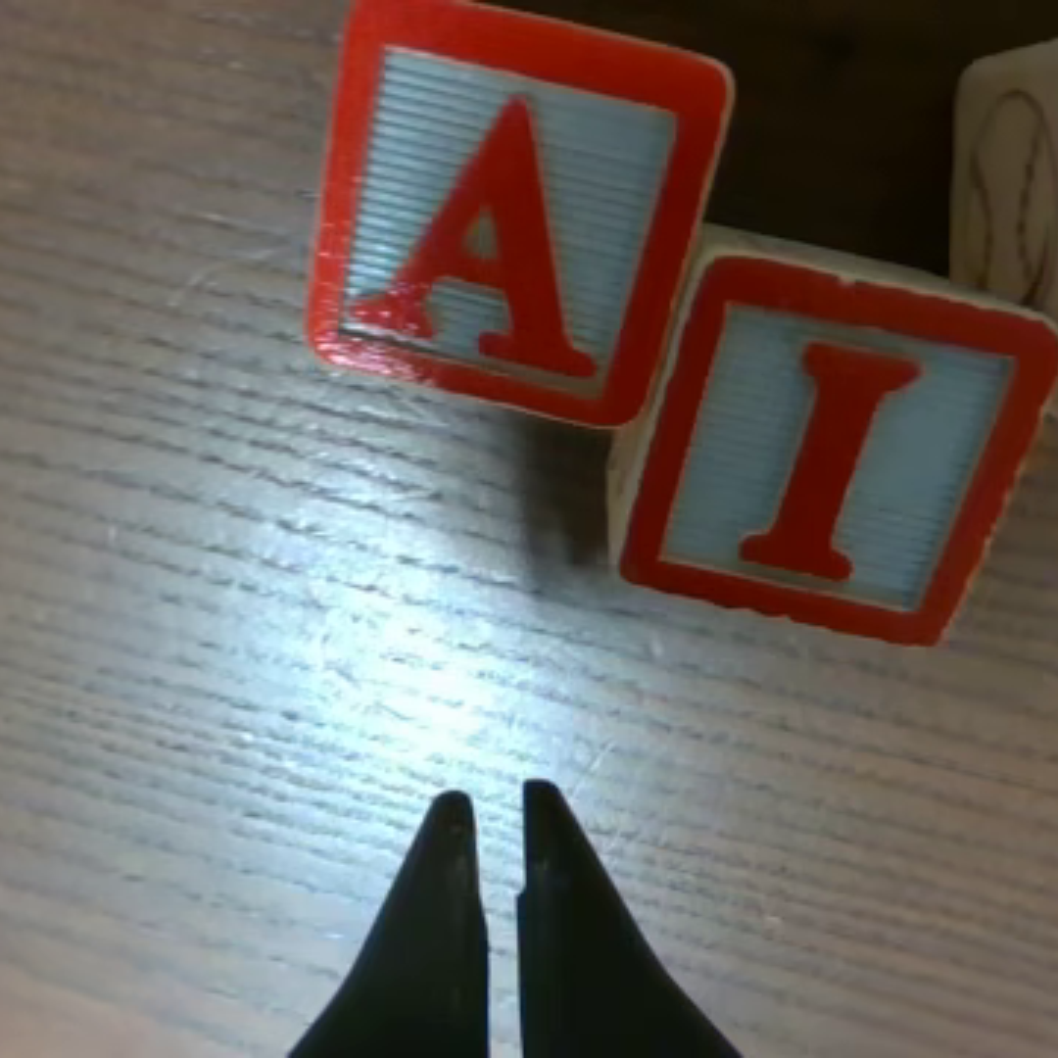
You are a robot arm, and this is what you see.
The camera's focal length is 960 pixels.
Query: If a printed copy of the photo were rotated by 180 degrees twice, where would the small cube at 815,459 be, left or right?
Result: Right
Query: Answer true or false: the small cube at 815,459 is to the right of the block at 527,133.
Result: True
Query: If each object's y is its pixel distance from the top edge of the image, which is farther from zero, the small cube at 815,459 or the block at 527,133?
Result: The small cube
